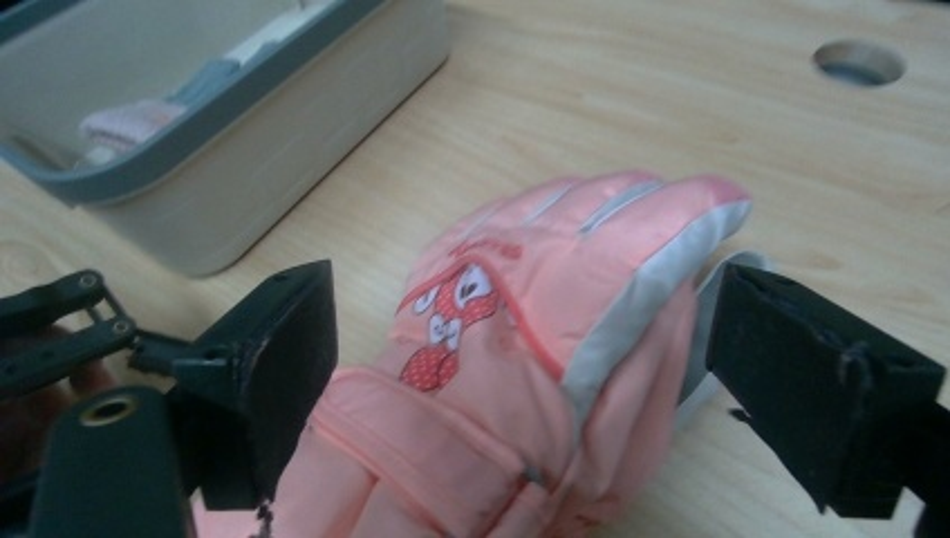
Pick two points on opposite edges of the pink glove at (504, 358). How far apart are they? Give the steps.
Actual size ≈ 9.7 cm
Endpoints: (394, 320), (672, 417)
Size in the image = √((672 - 394)² + (417 - 320)²) = 294 px
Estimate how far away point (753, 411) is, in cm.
8.3
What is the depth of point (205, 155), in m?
0.223
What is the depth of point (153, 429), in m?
0.056
